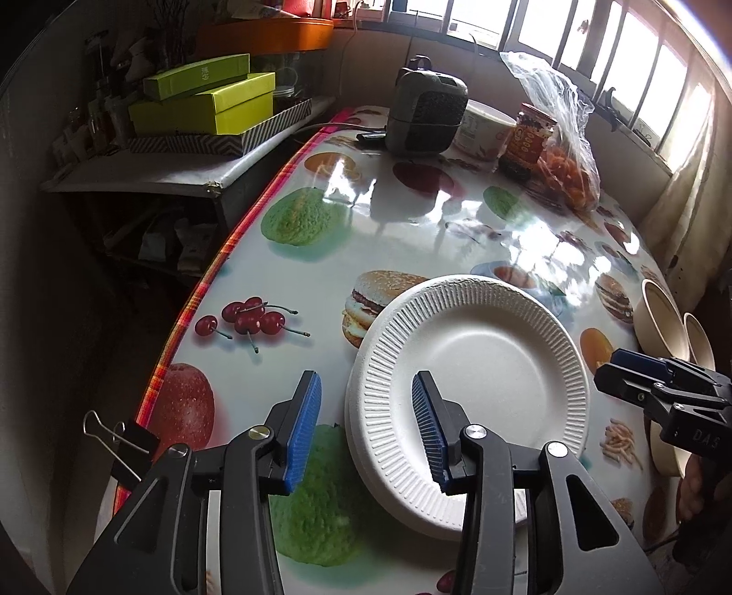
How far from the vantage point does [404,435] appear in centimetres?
14.6

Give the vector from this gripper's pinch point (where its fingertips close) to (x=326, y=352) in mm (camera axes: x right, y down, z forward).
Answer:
(-25, -4, 56)

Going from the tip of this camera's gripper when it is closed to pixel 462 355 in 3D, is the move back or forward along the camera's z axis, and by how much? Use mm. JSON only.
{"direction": "forward", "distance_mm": 48}

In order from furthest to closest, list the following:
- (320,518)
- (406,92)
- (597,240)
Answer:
(597,240) → (406,92) → (320,518)

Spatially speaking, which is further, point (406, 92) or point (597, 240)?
point (597, 240)

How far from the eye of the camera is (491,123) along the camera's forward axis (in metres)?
0.351

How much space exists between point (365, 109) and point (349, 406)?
1.890 feet

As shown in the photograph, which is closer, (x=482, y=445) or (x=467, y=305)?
(x=482, y=445)

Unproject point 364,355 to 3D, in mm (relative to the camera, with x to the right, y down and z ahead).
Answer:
(0, 27, 158)

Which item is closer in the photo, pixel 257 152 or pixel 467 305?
pixel 467 305

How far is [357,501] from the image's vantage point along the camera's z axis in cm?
13.5

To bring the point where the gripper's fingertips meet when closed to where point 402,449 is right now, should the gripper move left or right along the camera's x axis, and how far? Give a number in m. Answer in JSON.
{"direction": "right", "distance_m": 0.021}

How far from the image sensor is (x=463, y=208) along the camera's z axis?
305mm

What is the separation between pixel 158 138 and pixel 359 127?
0.359 m

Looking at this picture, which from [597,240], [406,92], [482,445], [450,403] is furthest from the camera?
[597,240]

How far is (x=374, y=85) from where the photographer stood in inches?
20.77

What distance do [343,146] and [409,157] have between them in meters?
0.097

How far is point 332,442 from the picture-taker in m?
0.154

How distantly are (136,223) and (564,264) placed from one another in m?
0.938

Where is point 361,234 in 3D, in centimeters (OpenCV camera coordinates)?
(-0.2, -6.7, 25.4)

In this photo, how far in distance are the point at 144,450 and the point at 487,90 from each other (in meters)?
0.831

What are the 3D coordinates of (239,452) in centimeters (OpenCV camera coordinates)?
(-3.7, 4.2, 6.9)

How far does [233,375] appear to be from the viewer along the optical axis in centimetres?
16.8

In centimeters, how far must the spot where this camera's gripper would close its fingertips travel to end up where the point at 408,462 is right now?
5.6

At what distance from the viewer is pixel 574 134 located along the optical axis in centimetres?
34.8

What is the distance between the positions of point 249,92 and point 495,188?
40.4cm

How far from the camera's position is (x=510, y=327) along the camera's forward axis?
0.188 meters
